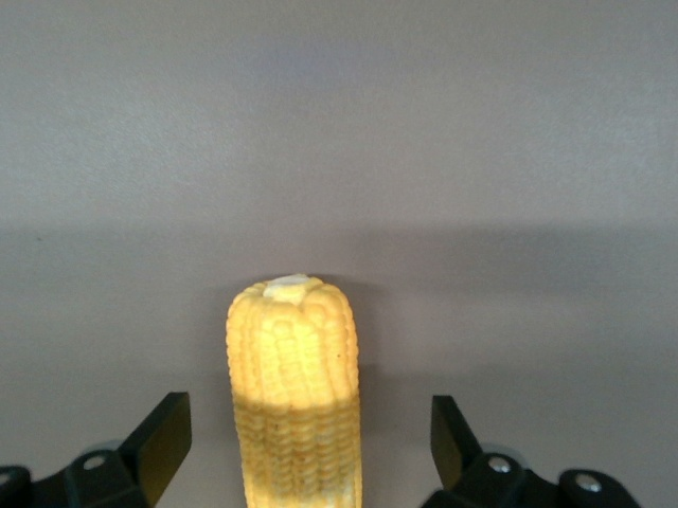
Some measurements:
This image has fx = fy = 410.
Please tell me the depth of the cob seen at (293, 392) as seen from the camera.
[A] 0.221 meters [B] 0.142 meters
B
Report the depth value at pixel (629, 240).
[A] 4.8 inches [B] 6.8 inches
B
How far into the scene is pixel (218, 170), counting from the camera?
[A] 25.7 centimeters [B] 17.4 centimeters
B
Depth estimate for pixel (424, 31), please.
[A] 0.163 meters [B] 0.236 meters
A
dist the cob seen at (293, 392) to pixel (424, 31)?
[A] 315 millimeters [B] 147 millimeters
B
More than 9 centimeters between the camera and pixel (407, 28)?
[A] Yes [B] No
A
